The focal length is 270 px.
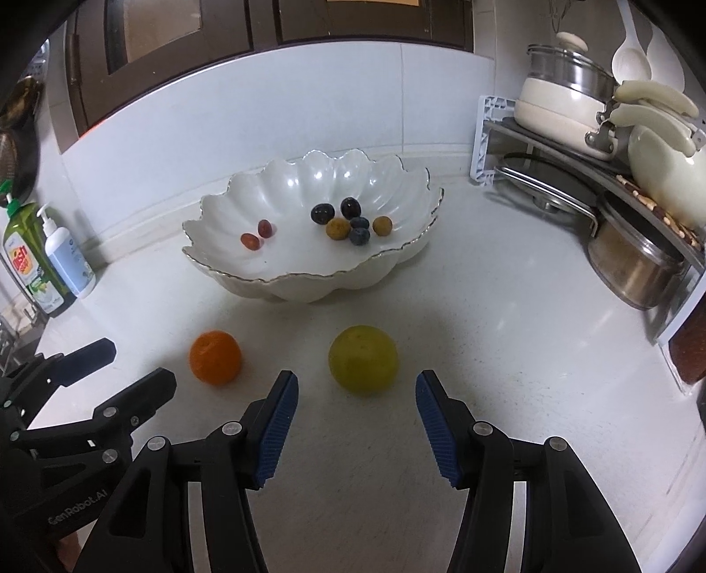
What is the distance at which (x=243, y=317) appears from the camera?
249 mm

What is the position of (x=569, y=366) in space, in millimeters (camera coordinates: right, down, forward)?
(192, 58, 186)

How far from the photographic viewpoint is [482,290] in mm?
254

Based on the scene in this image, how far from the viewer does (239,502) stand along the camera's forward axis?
4.7cm

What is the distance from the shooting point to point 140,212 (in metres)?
0.340

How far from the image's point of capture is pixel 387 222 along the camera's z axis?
0.293 metres

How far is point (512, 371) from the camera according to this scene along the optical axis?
0.193 meters

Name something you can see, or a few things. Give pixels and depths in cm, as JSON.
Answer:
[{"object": "white scalloped bowl", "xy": [282, 287], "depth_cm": 19.1}, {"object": "orange", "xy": [215, 357], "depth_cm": 18.3}, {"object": "yellow-green fruit", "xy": [362, 359], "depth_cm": 16.8}]

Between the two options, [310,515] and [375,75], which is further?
[375,75]

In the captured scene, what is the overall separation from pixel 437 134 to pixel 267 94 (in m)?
0.289

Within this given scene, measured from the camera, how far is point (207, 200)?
29.2 cm

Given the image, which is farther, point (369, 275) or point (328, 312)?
point (328, 312)

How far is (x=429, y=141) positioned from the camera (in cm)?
40.4

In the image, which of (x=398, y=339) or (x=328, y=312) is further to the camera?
(x=328, y=312)

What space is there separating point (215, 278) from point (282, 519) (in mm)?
187

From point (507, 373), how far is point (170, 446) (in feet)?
0.731

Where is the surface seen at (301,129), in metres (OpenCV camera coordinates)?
(-0.084, -0.260, 0.344)

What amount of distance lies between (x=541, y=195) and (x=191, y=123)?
0.512 m
